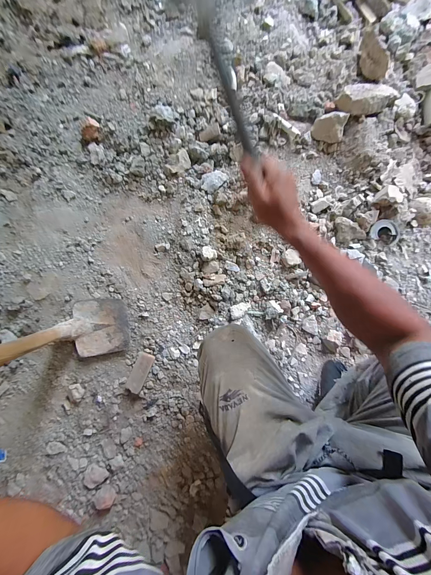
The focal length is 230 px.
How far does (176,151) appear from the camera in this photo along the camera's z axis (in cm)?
70.1

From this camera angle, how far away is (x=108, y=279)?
724mm

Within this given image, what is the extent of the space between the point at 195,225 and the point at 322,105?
50.6 centimetres

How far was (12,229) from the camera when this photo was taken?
732mm

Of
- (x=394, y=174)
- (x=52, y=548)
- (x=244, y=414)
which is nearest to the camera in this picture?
(x=52, y=548)

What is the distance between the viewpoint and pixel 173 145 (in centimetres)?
70.4

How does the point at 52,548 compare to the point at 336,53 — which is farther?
the point at 336,53

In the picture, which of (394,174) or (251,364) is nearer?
(251,364)

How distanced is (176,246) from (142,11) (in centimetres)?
75.4

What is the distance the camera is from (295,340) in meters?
0.72

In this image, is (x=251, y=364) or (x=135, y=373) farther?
(x=135, y=373)

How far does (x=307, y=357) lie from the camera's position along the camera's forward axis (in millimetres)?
721

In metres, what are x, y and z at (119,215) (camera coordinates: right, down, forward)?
(-0.305, -0.228, 0.741)

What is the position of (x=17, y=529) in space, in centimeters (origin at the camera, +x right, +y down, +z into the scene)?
(-20.8, 25.5, 24.6)

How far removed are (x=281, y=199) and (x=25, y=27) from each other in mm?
1124

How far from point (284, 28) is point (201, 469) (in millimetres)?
1380

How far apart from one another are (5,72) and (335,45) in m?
1.05

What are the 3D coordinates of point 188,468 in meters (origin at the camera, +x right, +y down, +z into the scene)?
(-0.083, 0.564, 0.729)

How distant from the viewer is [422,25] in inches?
28.42

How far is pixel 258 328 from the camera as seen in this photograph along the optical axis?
731 mm

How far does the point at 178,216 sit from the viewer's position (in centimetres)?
71.2

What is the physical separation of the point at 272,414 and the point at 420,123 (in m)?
0.95

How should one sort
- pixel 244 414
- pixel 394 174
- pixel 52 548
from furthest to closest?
pixel 394 174, pixel 244 414, pixel 52 548
